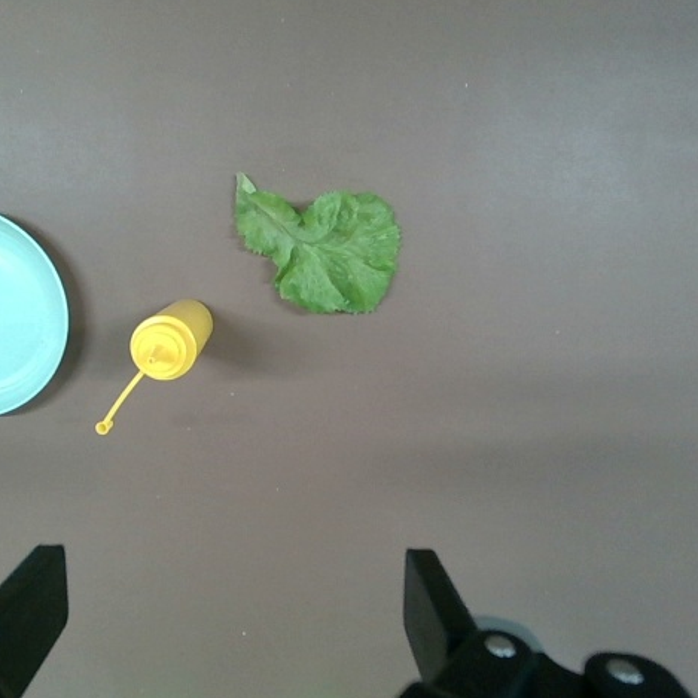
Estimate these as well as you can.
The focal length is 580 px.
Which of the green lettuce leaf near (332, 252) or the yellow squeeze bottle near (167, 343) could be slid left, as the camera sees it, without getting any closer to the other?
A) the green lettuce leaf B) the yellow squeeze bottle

B)

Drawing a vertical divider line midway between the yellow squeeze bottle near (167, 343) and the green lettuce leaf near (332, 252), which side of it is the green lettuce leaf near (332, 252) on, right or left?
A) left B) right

B)

